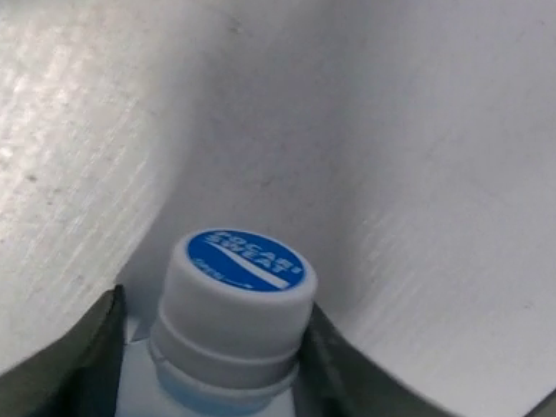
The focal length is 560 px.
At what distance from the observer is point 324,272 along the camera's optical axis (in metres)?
0.149

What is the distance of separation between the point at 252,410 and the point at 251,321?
21 millimetres

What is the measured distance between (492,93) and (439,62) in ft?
0.050

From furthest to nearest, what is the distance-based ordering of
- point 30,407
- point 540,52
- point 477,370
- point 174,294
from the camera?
1. point 477,370
2. point 540,52
3. point 174,294
4. point 30,407

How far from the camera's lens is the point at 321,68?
12.9 centimetres

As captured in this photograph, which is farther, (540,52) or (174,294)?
(540,52)

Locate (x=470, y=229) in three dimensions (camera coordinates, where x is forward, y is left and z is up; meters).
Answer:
(0.148, -0.050, -0.006)

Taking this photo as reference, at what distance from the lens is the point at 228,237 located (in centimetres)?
13.1

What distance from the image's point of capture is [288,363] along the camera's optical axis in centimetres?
11.3

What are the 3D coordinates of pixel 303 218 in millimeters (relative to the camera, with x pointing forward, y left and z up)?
(143, -6, -3)

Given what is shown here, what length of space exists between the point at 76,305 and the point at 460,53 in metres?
0.115

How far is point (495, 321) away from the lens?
160mm

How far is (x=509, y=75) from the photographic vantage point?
133mm

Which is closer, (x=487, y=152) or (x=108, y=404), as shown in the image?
(x=108, y=404)

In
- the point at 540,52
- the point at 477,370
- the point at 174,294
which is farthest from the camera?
the point at 477,370

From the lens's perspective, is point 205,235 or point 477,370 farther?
point 477,370

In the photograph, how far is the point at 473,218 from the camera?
5.78 inches

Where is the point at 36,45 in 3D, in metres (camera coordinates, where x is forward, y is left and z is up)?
(0.122, 0.053, 0.036)

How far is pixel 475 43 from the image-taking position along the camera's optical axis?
0.427 ft

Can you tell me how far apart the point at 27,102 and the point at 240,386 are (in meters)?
0.080

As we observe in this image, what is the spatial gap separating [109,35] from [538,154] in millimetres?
105

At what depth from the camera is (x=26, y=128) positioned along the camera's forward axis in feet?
0.422

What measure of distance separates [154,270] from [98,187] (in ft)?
0.086
